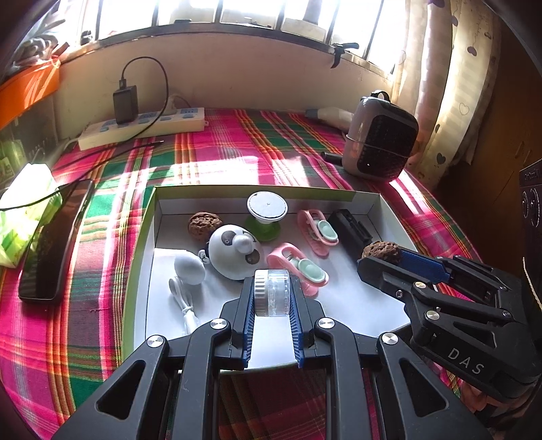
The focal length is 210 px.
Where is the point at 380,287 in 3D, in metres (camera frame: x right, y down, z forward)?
(0.067, 0.035, 0.112)

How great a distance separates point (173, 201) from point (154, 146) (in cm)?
17.1

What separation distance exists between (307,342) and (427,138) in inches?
21.76

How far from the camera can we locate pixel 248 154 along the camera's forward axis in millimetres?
286

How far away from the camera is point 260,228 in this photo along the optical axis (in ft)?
0.601

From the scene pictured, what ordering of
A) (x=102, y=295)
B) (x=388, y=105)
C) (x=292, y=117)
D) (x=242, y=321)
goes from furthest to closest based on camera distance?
(x=292, y=117), (x=388, y=105), (x=102, y=295), (x=242, y=321)

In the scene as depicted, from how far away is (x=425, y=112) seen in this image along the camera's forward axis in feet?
1.077

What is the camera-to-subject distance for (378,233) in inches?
8.82

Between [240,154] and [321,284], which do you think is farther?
[240,154]

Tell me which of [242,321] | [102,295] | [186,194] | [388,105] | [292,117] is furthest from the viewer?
[292,117]

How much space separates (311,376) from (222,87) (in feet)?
1.715

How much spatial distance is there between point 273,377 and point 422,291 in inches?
4.18

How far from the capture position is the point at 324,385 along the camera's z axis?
4.48 inches

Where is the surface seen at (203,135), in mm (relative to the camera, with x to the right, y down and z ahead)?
(-113, -158, 311)

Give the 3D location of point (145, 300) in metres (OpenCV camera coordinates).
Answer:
(-0.090, 0.051, 0.125)

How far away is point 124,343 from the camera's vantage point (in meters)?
0.078

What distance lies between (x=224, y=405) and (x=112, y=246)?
6.37 inches

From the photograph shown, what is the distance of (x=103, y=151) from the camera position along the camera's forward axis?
0.249m

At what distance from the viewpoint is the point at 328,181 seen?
0.926ft

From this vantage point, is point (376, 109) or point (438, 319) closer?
point (438, 319)

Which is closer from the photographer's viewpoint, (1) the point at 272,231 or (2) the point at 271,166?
(1) the point at 272,231

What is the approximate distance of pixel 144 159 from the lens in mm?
244

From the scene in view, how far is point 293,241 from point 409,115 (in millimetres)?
268
